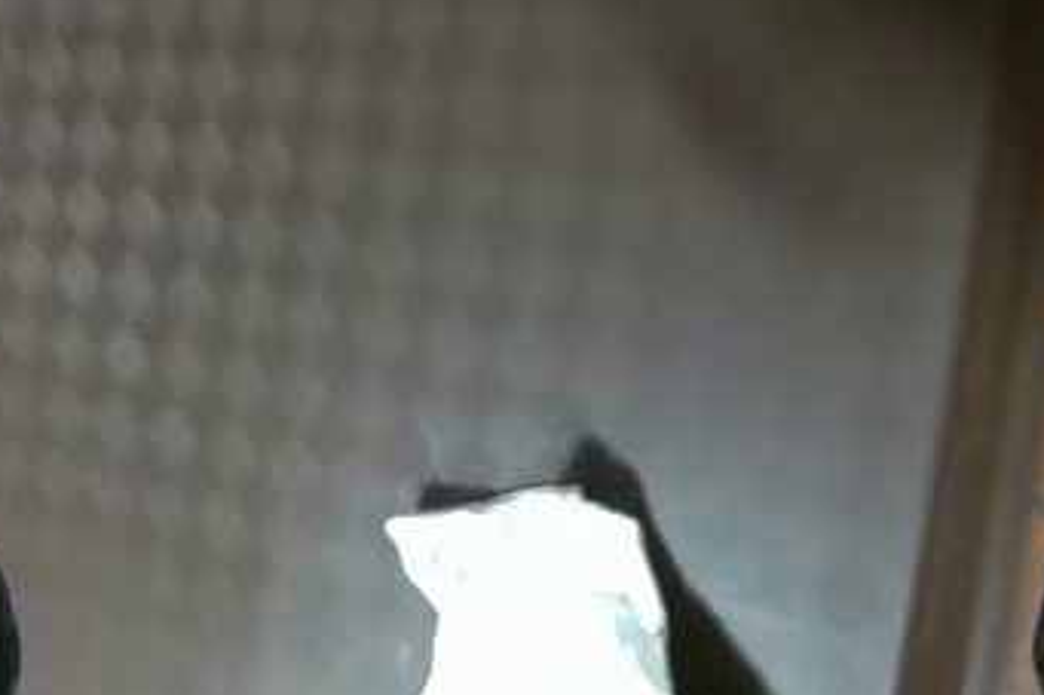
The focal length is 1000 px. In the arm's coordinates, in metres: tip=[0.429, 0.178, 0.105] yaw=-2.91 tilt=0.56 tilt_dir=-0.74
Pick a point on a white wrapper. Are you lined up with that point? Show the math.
White wrapper: pixel (543, 662)
Going straight down, the gripper lands at: (721, 466)
Error right in the picture ≈ -0.032 m
Error up in the picture ≈ -0.038 m
Picture right, in the arm's axes = (cos(yaw), sin(yaw)) = (cos(-2.91), sin(-2.91)) = (-0.973, -0.230)
Picture up, in the arm's axes = (-sin(yaw), cos(yaw)) = (0.230, -0.973)
Move = error right × picture right + error up × picture up = -0.032 × (-0.973, -0.230) + (-0.038) × (0.230, -0.973) = (0.022, 0.044) m
Target = tip + move = (0.429, 0.178) + (0.022, 0.044) = (0.451, 0.222) m
Distance to move = √(0.022² + 0.044²) = 0.049 m
Lined up (within 0.02 m)? 0.049 ≥ 0.02, so no
